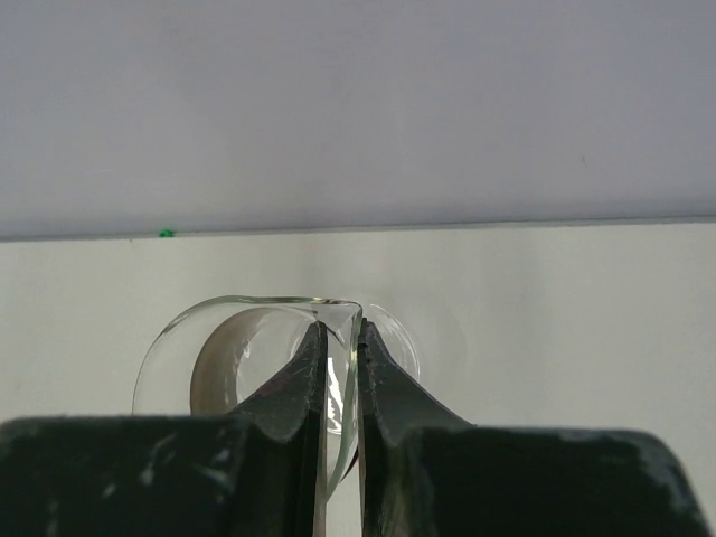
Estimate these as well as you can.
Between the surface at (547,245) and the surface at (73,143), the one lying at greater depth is the surface at (547,245).
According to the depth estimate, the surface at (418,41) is 16 centimetres from the camera.
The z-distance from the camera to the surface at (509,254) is 28 centimetres.
